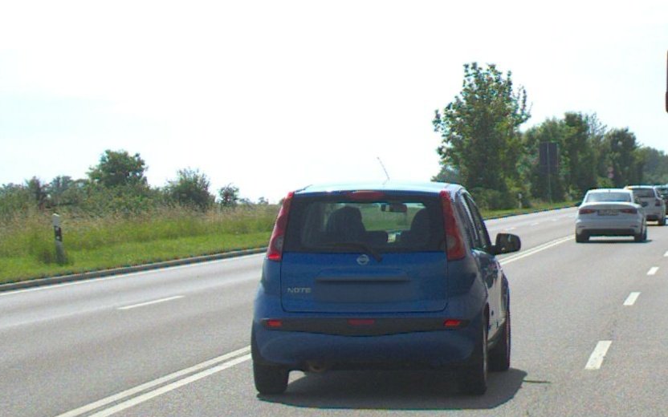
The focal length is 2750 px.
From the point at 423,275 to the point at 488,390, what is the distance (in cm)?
90

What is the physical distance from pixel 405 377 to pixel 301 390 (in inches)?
60.2

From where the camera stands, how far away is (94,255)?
48.9 metres

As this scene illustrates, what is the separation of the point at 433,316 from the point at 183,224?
47.3 meters

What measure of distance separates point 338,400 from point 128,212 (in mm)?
41282

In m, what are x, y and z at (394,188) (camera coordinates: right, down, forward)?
(0.41, -0.13, 18.87)

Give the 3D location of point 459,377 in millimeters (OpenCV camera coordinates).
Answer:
(840, 1127, 18437)

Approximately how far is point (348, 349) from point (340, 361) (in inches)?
4.1

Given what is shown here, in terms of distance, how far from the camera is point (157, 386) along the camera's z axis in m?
21.1

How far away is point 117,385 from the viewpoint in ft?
69.6

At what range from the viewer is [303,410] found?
734 inches

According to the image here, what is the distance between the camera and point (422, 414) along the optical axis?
724 inches

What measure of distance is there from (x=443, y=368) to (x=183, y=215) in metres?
48.4

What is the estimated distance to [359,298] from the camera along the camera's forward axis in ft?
60.0

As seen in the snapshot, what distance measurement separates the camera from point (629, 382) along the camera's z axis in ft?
68.8

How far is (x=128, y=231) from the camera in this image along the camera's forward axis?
5907 centimetres

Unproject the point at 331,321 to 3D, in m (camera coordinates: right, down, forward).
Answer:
(-0.01, 0.75, 18.24)

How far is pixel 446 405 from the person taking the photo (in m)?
19.0
